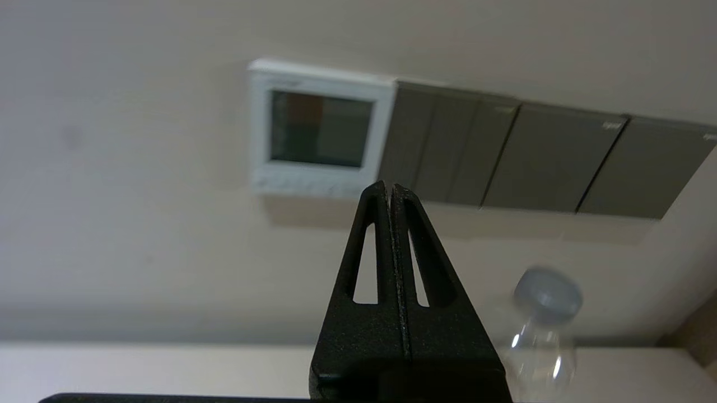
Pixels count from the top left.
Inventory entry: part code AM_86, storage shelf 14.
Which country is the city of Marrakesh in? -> Marrakesh is in Morocco.
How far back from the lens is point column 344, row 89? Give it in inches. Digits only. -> 8.5
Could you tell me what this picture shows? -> A black gripper points toward a pale wall with a white-framed screen unit and a row of grey switch panels, with a clear capped bottle standing on the right.
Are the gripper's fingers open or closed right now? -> Closed
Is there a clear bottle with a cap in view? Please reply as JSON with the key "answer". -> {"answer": "yes"}
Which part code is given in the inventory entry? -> AM_86
